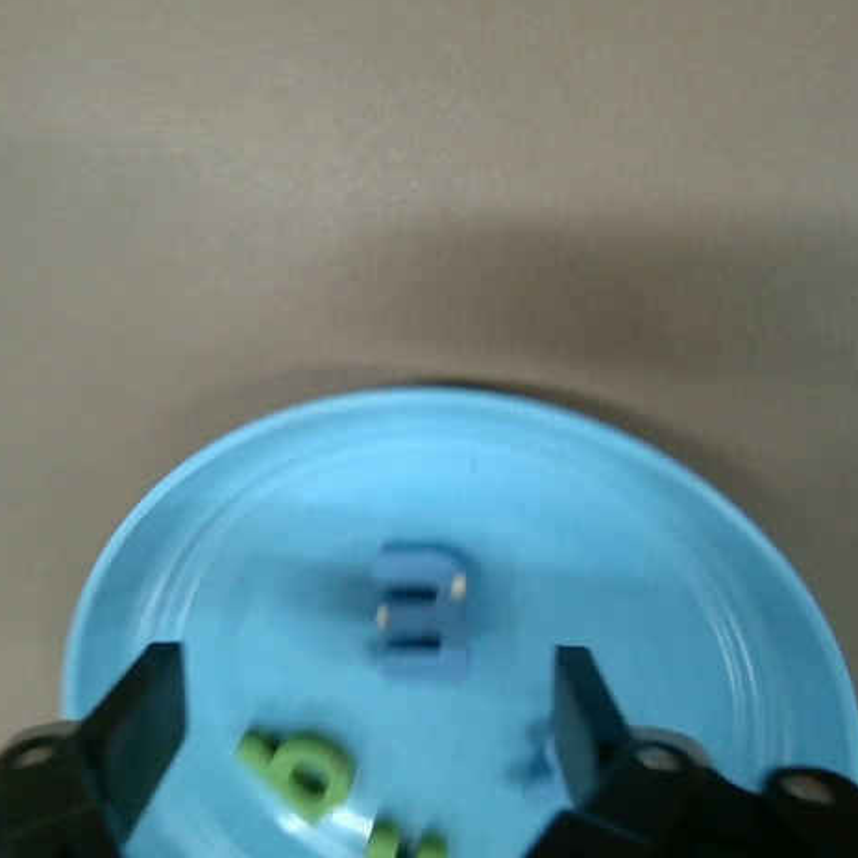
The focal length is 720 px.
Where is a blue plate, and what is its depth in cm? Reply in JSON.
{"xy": [598, 544], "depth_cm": 18.2}
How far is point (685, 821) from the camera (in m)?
0.10
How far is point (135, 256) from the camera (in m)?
0.19
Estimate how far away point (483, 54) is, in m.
0.16
